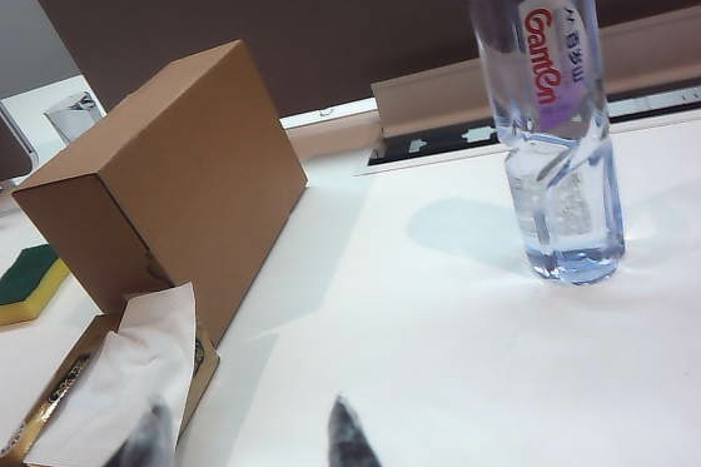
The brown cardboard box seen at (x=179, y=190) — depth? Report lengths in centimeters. 43.7 cm
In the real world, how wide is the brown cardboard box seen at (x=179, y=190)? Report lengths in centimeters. 24.1 cm
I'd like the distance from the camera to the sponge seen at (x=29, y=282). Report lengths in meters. 0.617 m
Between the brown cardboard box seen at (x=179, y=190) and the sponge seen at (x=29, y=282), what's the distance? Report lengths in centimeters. 28.9 cm
